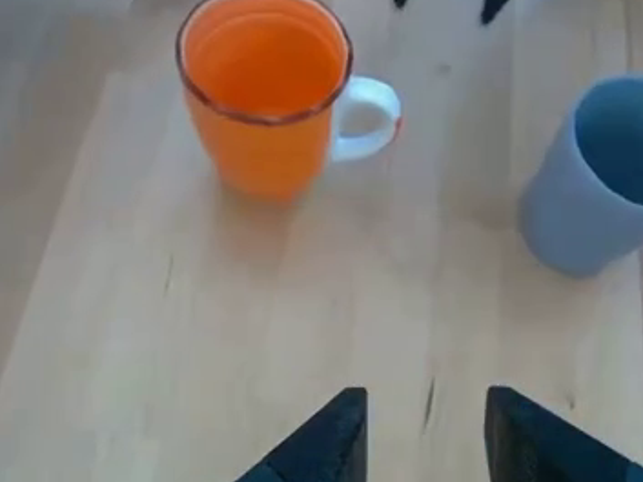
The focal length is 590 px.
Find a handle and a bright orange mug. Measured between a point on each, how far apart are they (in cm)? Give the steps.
Handle: pixel (367, 91), depth ≈ 41.8 cm
Bright orange mug: pixel (274, 84), depth ≈ 34.9 cm
Offset in the image plane ≈ 5.9 cm
Depth offset = 41.8 − 34.9 = 6.9 cm
Distance = √(offset in the image plane² + depth offset²) = √(5.9² + 6.9²) = 9.1 cm
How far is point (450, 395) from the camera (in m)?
0.356
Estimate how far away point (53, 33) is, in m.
0.407
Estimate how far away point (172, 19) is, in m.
0.425
